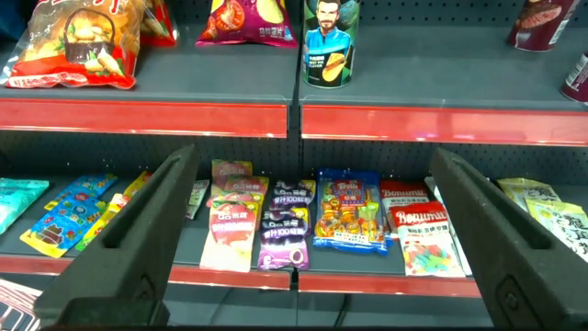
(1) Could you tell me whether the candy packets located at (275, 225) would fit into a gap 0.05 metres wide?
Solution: No.
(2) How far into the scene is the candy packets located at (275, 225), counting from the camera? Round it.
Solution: ~0.72 metres.
